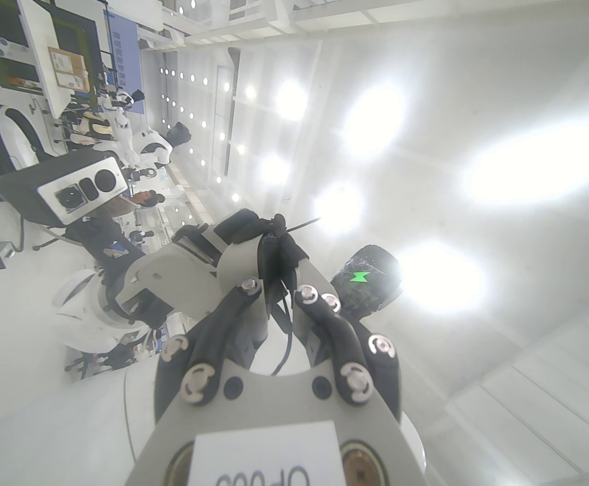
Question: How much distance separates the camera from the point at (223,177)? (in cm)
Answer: It's roughly 605.5 cm from the lens.

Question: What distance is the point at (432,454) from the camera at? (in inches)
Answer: Around 100.7 in.

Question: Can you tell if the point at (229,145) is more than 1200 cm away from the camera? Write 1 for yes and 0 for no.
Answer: 0

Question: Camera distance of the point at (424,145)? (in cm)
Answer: 210.7 cm from the camera.

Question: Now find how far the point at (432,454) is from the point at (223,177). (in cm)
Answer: My estimate is 677.1 cm.

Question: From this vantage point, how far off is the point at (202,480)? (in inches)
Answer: Maybe 1.8 in.

